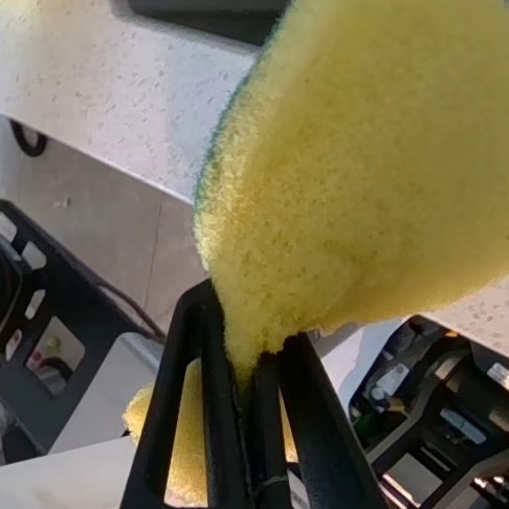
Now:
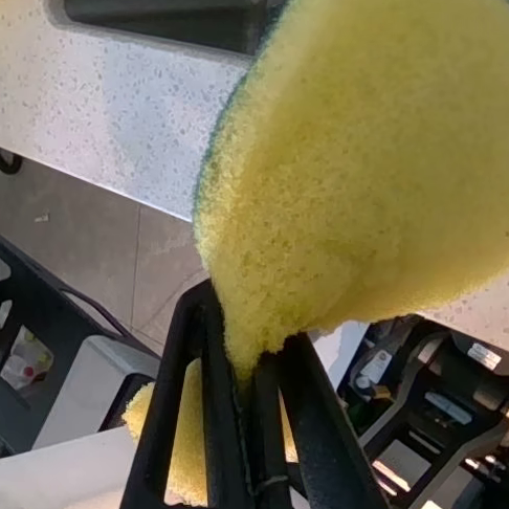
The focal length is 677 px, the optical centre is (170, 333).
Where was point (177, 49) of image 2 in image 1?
[247, 53]
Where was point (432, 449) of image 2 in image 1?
[443, 466]
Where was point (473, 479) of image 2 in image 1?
[480, 498]
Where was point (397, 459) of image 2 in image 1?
[407, 473]
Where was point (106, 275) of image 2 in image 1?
[122, 266]
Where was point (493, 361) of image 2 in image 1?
out of view
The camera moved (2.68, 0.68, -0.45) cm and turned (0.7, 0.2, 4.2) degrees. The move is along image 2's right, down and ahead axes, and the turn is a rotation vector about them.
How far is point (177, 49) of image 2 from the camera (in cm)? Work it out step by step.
Same point in image 1: (247, 53)
Lens distortion: small
Without the rotation = (247, 53) rotated by (-0.7, -0.2, -4.2) degrees = (224, 58)
Disparity in x = 224 − 177 = 47 px
Pixels from centre = 224 − 170 = 54 px
Depth = (focal length × move right − pixels from centre × move ahead) ÷ disparity = (677 × 2.68 − 54 × (-0.45)) ÷ 47 = (1814.36 − (-24.3)) ÷ 47 = 1838.66 ÷ 47 = 39.1 cm
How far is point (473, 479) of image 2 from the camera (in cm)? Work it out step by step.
Same point in image 1: (480, 498)
Lens distortion: small
Without the rotation = (480, 498) rotated by (-0.7, -0.2, -4.2) degrees = (490, 483)
Disparity in x = 490 − 473 = 17 px
Pixels from centre = 490 − 170 = 320 px
Depth = (focal length × move right − pixels from centre × move ahead) ÷ disparity = (677 × 2.68 − 320 × (-0.45)) ÷ 17 = (1814.36 − (-144)) ÷ 17 = 1958.36 ÷ 17 = 115.2 cm
